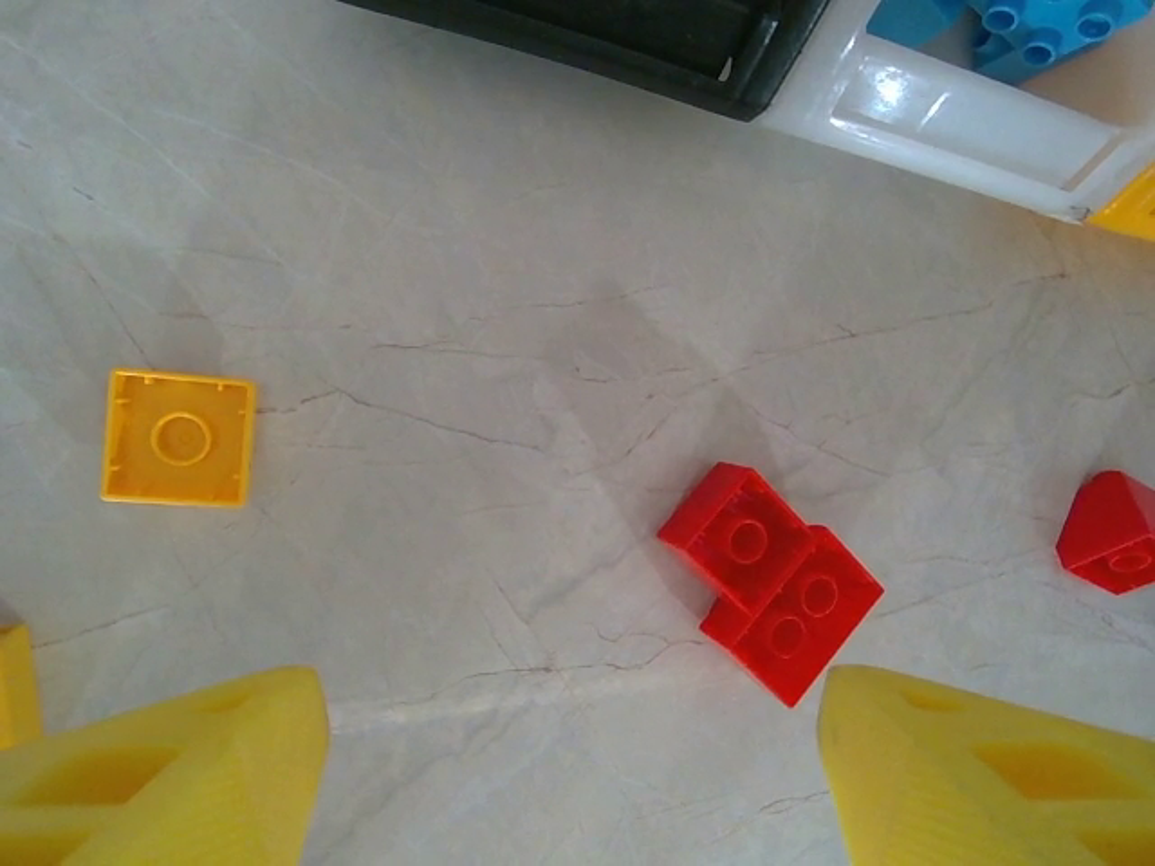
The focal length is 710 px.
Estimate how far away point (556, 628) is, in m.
0.215
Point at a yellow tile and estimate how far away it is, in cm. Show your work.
Position in the image: (177, 433)
Endpoints: (174, 505), (184, 373)
Size in pixels = √((184 - 174)² + (505 - 373)²) = 132 px
Physical size ≈ 3.2 cm
Distance = focal length × physical size / size in pixels = 710 × 3.2 / 132 = 17.2 cm
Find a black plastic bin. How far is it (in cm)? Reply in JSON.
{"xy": [719, 55], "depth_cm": 17.8}
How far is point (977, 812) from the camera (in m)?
0.059
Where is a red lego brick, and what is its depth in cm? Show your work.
Position in the image: (1105, 545)
Endpoints: (1106, 471), (1106, 589)
Size in pixels = 589 - 471 = 118 px
Physical size ≈ 4.5 cm
Distance = focal length × physical size / size in pixels = 710 × 4.5 / 118 = 27.1 cm
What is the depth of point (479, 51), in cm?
19.7
